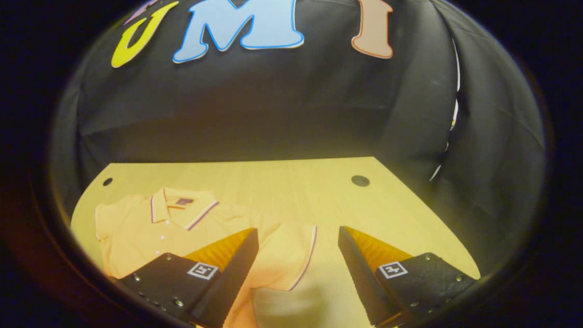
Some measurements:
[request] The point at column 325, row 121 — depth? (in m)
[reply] 0.448 m
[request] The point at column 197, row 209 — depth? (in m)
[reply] 0.292 m
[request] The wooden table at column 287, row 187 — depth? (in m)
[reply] 0.390 m
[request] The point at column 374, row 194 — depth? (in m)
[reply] 0.361 m
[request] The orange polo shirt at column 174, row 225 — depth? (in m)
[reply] 0.237 m
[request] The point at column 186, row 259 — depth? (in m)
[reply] 0.069 m
